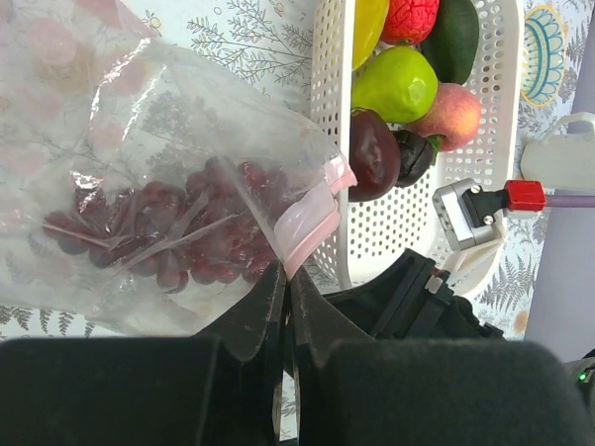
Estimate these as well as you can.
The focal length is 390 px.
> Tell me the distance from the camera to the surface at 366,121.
34.0 centimetres.
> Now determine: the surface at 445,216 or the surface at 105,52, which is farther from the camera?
The surface at 105,52.
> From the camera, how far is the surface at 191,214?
25.4 centimetres.
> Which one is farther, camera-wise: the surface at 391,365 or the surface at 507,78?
The surface at 507,78.
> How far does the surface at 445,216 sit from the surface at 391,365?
21.9 centimetres.
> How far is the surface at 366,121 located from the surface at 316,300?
26.6 centimetres.
